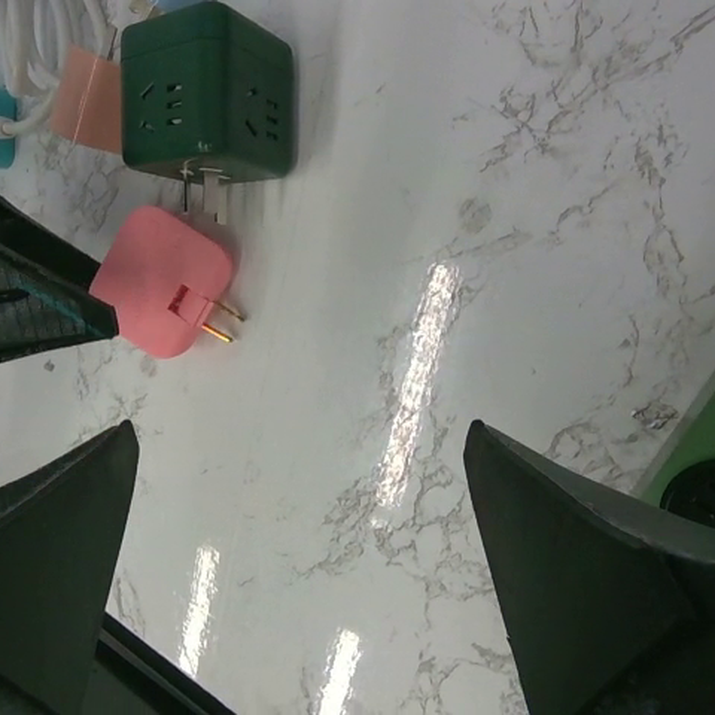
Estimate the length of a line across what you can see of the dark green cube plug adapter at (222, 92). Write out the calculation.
Actual size ≈ 7.2 cm
Edges: (122, 92), (294, 92)
Size in pixels = 294 − 122 = 172 px
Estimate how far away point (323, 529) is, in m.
0.275
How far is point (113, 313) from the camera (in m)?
0.241
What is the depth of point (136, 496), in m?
0.344
